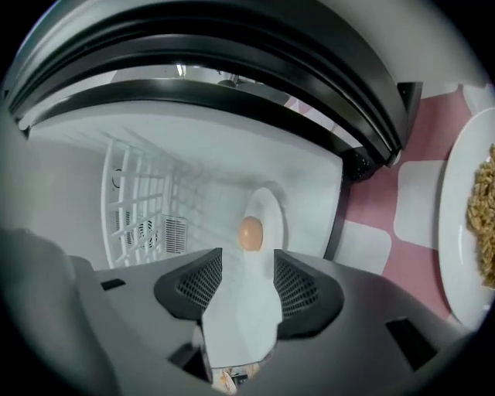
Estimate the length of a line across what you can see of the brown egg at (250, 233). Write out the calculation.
True size ≈ 5.9 cm
Endpoints: (250, 216), (250, 251)
Size in pixels = 251 − 216 = 35 px
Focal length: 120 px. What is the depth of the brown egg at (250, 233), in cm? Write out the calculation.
Distance = focal length × true size / size in pixels = 120 × 5.9 / 35 = 20.2 cm
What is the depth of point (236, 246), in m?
0.295
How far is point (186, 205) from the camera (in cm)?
25.4
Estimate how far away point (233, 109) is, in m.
0.063
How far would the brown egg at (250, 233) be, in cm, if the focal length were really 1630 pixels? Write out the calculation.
Distance = focal length × true size / size in pixels = 1630 × 5.9 / 35 = 274.8 cm
